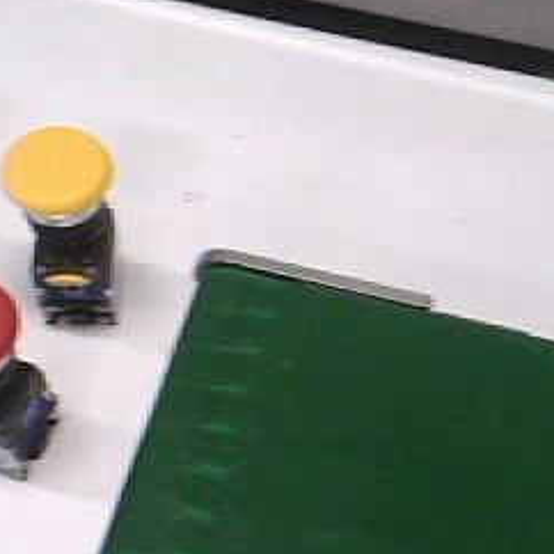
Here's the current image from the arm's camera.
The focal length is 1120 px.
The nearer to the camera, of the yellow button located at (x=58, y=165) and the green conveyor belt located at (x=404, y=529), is the green conveyor belt.
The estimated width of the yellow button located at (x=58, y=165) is 3.7 cm.
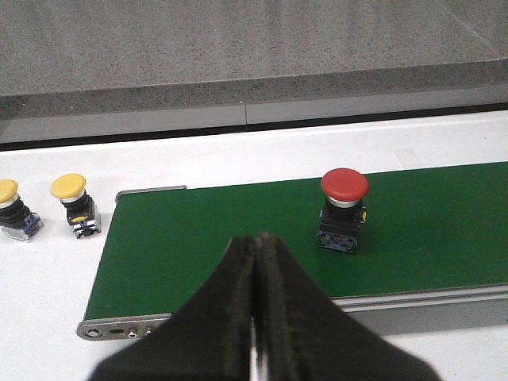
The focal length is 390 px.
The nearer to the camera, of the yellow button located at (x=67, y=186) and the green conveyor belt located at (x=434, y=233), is the green conveyor belt.
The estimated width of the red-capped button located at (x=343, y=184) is 3.7 cm.
